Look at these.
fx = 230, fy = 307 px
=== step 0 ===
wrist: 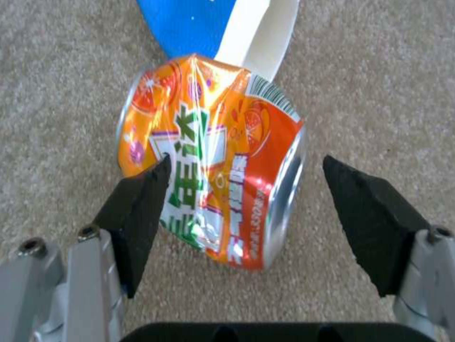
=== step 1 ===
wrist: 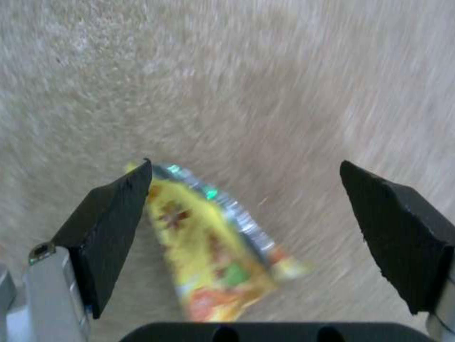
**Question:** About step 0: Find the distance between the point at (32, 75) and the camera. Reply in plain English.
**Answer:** 18.8 centimetres from the camera.

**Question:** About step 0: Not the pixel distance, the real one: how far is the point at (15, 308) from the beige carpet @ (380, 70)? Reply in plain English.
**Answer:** Looks like 28.1 centimetres.

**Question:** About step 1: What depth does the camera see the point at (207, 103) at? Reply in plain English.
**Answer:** That's 20.6 centimetres.

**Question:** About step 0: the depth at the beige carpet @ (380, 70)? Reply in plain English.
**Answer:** Depth: 22.5 centimetres.

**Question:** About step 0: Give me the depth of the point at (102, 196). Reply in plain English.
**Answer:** It's about 16.6 centimetres away.

